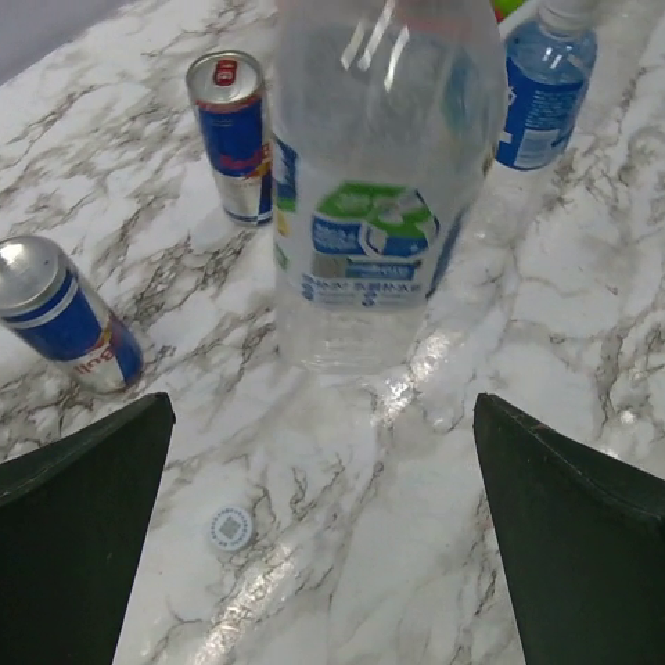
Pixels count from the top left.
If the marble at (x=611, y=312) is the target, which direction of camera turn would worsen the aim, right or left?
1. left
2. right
1
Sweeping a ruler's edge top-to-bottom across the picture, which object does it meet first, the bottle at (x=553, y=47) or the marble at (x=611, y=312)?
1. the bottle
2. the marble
1
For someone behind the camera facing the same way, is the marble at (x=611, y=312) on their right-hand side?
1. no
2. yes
2
